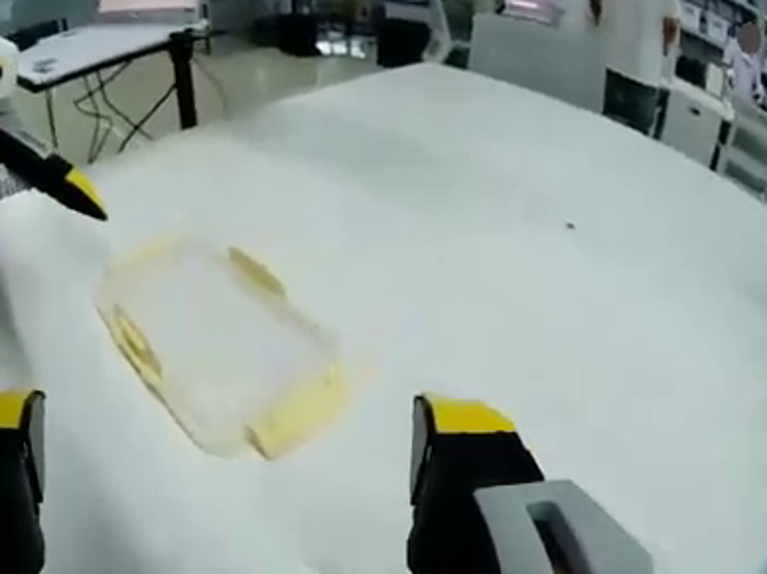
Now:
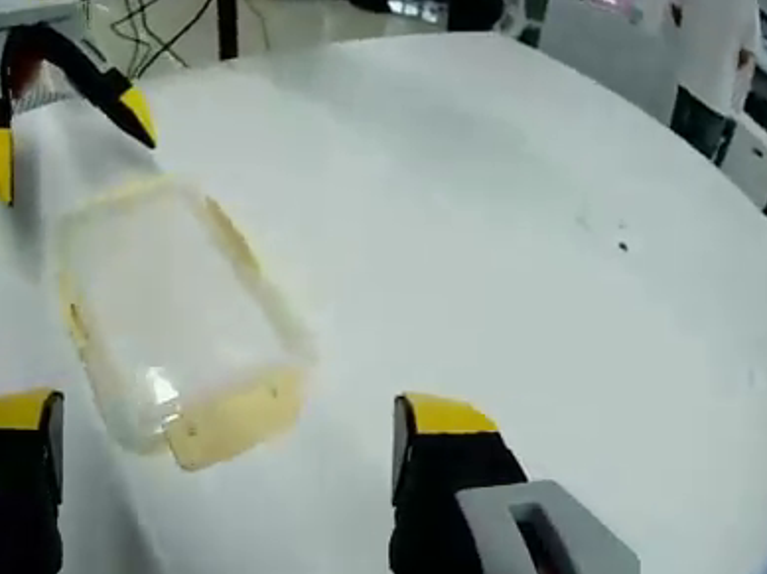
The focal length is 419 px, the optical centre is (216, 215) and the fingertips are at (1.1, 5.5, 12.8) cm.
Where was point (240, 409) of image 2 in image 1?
[304, 401]
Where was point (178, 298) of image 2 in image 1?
[224, 326]
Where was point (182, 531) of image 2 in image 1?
[274, 516]
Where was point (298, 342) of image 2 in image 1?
[334, 343]
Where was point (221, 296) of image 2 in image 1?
[260, 319]
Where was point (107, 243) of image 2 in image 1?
[146, 290]
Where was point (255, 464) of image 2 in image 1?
[327, 443]
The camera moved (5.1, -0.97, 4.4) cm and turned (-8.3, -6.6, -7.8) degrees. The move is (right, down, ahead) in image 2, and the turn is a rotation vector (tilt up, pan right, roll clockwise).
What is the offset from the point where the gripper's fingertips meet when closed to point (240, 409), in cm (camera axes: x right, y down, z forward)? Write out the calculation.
Match in image 1: (304, 401)
Lens distortion: large, but it mostly cancels out here
With the camera's turn undone = (304, 401) rotated by (8.3, 6.6, 7.8) degrees = (328, 349)
Parallax in x = 328 − 240 = 88 px
Pixels from centre = 328 − 216 = 112 px
Depth = (focal length × move right − pixels from centre × move ahead) / parallax = (419 × 5.1 − 112 × 4.4) / 88 = (2136.9 − 492.8) / 88 = 1644.1 / 88 = 18.7 cm
Right of the camera ≈ 1.2 cm
Down from the camera ≈ 9.3 cm
Offset = (right, down, depth) − fingertips = (1.2, 9.3, 18.7) − (1.1, 5.5, 12.8) = (0.1, 3.8, 5.9) cm
Between the fingers? no
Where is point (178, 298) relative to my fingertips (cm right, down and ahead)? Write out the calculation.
Match in image 1: (224, 326)
Lens distortion: small
With the camera's turn undone = (224, 326) rotated by (8.3, 6.6, 7.8) degrees = (261, 267)
Parallax in x = 261 − 178 = 83 px
Pixels from centre = 261 − 216 = 45 px
Depth = (focal length × move right − pixels from centre × move ahead) / parallax = (419 × 5.1 − 45 × 4.4) / 83 = (2136.9 − 198) / 83 = 1938.9 / 83 = 23.4 cm
Right of the camera = (x − centre x) × depth / focal length = (178 − 216) × 23.4 / 419 = -2.1 cm
Down from the camera = (y − centre y) × depth / focal length = (298 − 215) × 23.4 / 419 = 4.6 cm
Offset = (right, down, depth) − fingertips = (-2.1, 4.6, 23.4) − (1.1, 5.5, 12.8) = (-3.2, -0.9, 10.6) cm
Between the fingers? no
